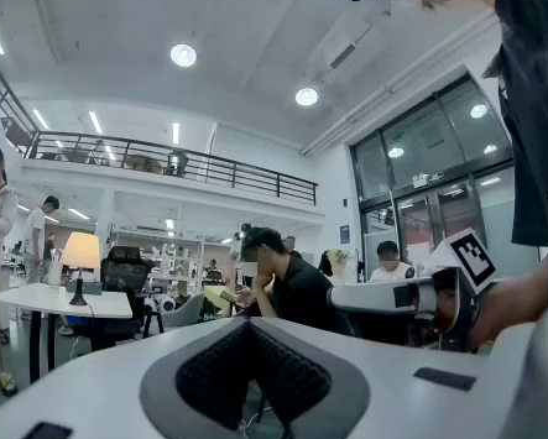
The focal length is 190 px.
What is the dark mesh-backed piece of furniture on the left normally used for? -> Sitting on
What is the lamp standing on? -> A white table
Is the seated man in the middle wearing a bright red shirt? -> No, his shirt is black.
Q: distance between the surface at x=257, y=105 and the surface at x=390, y=176? -> 3.78 meters
Give me the direct distance from the lit cream-shaded table lamp near x=82, y=255 to the surface at x=201, y=123. -> 5.05 meters
